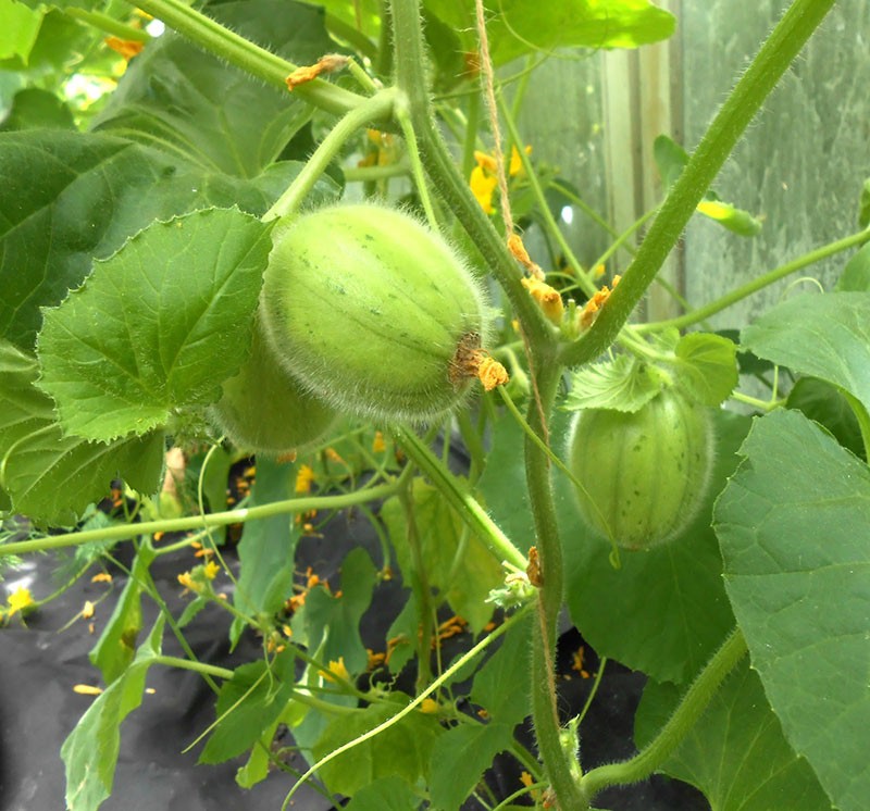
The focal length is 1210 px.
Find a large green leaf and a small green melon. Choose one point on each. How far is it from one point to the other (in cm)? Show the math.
Large green leaf: at (156, 324), depth ~ 34.7 cm
Small green melon: at (372, 311), depth ~ 35.1 cm
Difference across the image ~ 6.2 cm
Depth difference = 35.1 - 34.7 = 0.4 cm
Straight-line distance = sqrt(difference across the image**2 + depth difference**2) = sqrt(6.2**2 + 0.4**2) = 6.2 cm
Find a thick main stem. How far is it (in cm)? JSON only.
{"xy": [548, 597], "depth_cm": 42.7}
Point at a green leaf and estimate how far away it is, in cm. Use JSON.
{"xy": [654, 586], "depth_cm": 51.3}
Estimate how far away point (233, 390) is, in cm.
39.6
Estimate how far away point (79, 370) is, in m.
0.347
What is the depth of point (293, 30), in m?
0.515
